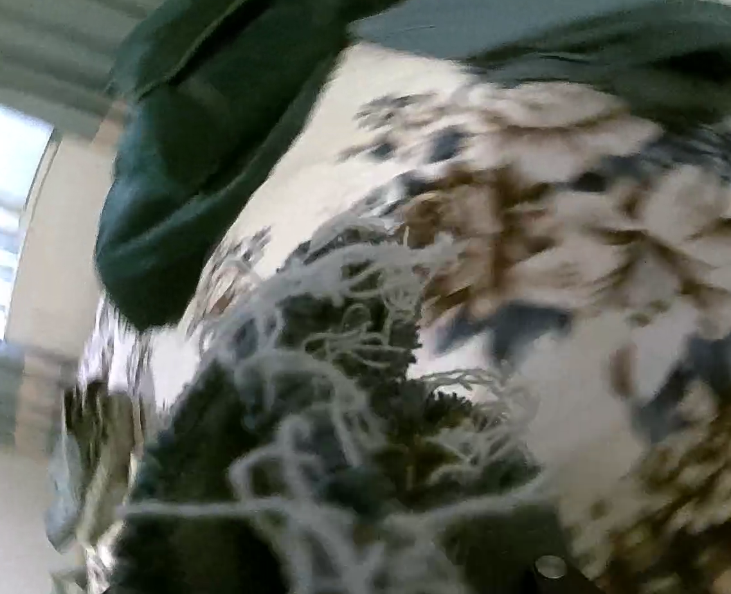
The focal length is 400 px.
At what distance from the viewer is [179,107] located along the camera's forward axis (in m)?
0.404

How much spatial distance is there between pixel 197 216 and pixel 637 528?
545mm

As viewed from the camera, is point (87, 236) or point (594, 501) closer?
point (594, 501)

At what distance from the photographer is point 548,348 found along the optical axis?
0.195 metres

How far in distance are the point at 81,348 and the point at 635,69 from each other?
7.309ft

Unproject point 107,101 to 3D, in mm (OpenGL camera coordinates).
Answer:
(-932, 764, -1108)

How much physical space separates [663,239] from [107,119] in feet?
5.326

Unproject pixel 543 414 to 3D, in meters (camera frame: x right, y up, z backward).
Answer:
(0.092, -0.058, -0.182)

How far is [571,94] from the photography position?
23.6 centimetres

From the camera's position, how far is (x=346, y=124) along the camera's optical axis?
1.362 feet

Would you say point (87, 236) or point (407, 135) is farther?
point (87, 236)

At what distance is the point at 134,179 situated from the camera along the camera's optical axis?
0.480 m

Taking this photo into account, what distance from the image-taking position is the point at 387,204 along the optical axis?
322mm

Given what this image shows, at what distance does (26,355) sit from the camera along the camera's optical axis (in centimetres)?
143.8

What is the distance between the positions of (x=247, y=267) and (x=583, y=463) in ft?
1.291

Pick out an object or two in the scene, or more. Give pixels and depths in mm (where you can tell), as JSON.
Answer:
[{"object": "lifted leg", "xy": [225, 109], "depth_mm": 422}, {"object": "frayed leg hem", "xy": [328, 464]}, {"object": "jeans", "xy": [611, 38]}]

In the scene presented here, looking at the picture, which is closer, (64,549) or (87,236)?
(64,549)

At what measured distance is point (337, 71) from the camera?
478 mm
